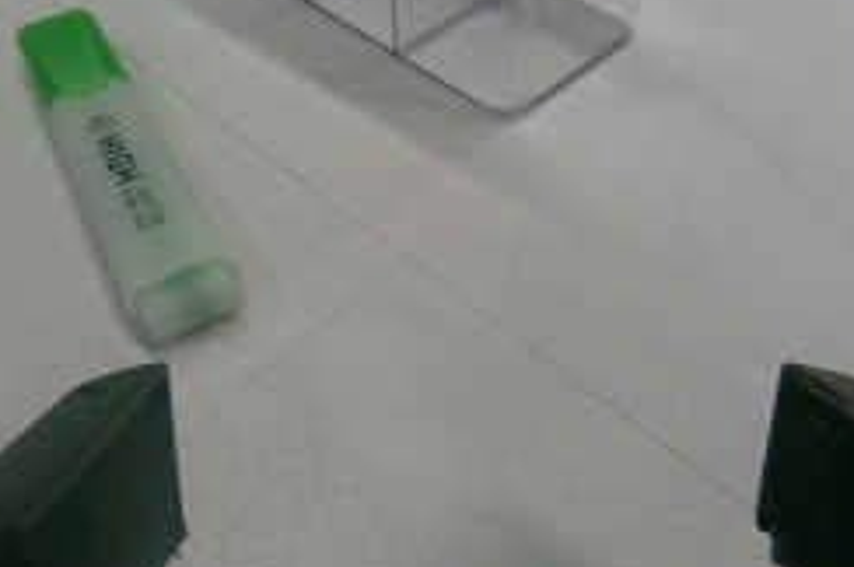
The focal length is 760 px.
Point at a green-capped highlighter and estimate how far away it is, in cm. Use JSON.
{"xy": [173, 271], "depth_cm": 16.2}
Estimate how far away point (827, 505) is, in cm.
8.4
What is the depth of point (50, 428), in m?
0.078
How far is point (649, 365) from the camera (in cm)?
16.1
